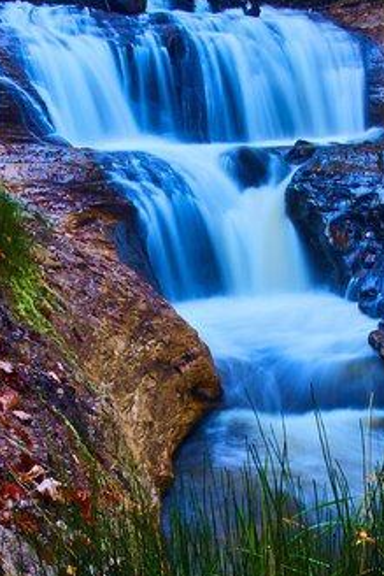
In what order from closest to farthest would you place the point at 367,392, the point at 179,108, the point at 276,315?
the point at 367,392, the point at 276,315, the point at 179,108

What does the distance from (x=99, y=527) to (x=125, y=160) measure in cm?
694

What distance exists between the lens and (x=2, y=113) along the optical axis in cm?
938

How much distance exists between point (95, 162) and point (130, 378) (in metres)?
3.65

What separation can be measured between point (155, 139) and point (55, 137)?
1788mm

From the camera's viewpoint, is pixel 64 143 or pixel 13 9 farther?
pixel 13 9

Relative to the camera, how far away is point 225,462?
543cm

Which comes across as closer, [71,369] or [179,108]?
[71,369]

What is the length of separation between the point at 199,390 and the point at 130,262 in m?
1.51

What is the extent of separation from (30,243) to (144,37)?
7901 millimetres

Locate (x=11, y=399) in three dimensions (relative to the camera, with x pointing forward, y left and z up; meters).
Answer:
(3.65, 0.90, -0.56)

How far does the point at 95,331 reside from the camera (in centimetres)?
528

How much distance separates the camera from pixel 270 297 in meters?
8.48

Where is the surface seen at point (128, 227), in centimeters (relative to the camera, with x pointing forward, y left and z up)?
(750, 63, 59)

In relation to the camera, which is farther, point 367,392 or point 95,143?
point 95,143

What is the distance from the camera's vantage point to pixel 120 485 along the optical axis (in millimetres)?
3813

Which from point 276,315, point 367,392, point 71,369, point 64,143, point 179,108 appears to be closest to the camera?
point 71,369

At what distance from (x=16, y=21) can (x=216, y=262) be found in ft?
20.4

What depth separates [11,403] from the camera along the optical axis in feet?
11.9

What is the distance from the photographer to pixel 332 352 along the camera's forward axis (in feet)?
23.5

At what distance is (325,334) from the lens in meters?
7.56

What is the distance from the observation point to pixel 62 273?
5585 mm

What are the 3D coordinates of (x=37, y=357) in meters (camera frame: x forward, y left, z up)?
(4.28, 0.90, -0.41)
